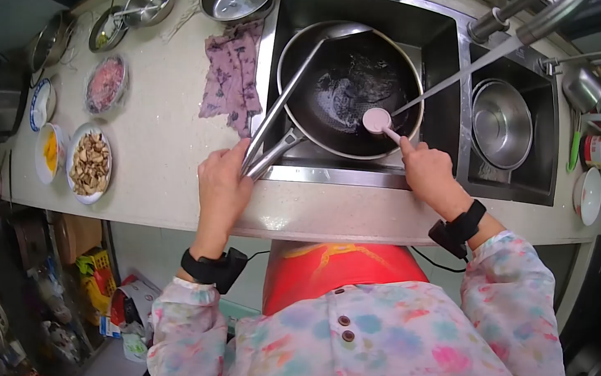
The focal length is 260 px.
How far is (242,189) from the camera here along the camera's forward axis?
0.34 m

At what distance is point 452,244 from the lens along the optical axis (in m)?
0.33

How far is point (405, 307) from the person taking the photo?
0.661ft

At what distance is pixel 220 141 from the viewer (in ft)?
1.40

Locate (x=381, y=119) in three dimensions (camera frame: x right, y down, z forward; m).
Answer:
(0.173, -0.150, 0.519)

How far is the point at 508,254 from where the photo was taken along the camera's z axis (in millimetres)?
237

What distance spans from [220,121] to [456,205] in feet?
1.31

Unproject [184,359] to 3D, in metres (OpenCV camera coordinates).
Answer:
(-0.135, 0.187, 0.214)

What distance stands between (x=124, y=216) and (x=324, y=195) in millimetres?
428

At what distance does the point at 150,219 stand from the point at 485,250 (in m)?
0.58

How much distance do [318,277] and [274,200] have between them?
164 mm

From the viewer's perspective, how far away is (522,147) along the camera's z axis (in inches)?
18.03

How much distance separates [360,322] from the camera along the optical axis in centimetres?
19.7

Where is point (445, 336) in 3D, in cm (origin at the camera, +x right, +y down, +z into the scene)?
(12.1, 12.4, 16.2)

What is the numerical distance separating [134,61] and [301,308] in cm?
56.6

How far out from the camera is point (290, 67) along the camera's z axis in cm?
45.1

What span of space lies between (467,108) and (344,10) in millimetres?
405

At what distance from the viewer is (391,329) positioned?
18.6 centimetres
